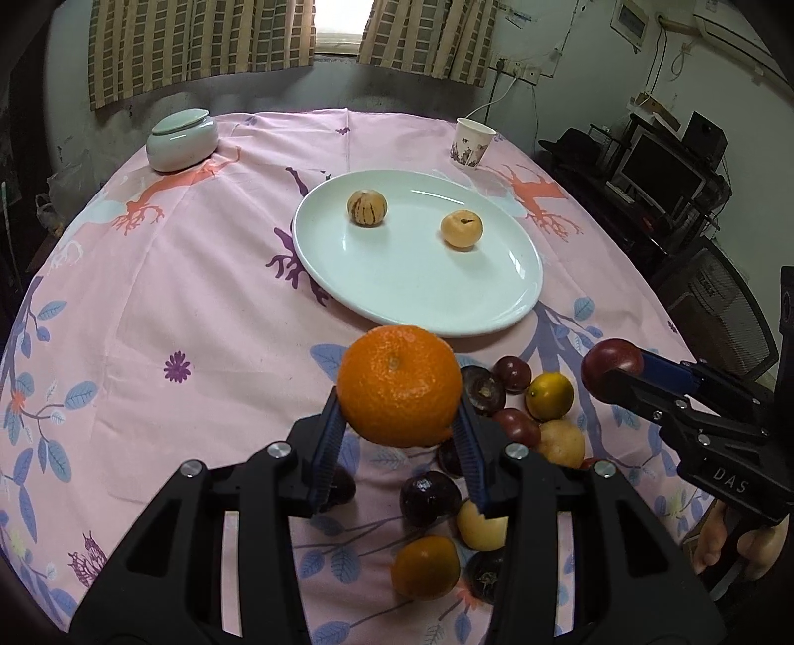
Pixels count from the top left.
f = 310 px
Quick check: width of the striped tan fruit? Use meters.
0.042

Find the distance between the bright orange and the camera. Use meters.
0.095

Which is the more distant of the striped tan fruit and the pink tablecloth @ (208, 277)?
striped tan fruit

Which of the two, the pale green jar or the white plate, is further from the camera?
pale green jar

